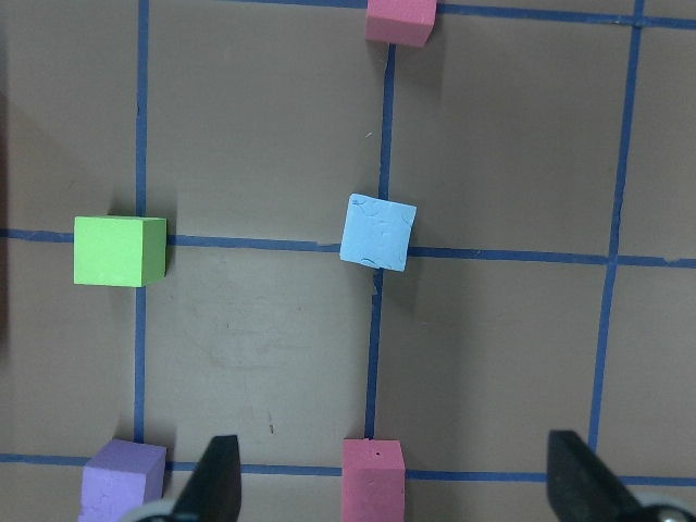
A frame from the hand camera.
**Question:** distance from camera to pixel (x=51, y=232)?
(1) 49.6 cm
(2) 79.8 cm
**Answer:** 1

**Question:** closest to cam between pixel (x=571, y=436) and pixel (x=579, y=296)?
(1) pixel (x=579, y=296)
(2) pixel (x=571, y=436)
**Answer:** 2

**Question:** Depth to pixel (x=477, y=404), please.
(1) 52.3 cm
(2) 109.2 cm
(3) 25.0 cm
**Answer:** 1

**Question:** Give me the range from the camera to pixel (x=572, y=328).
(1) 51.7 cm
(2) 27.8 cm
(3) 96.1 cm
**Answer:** 1

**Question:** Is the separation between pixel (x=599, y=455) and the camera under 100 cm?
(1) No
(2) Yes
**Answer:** 2

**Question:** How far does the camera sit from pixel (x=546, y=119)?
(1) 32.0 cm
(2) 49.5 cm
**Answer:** 2

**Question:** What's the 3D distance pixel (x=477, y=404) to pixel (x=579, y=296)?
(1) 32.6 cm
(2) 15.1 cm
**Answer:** 2

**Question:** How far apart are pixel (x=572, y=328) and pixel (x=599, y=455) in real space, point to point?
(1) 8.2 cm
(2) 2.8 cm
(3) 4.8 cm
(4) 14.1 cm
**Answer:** 4

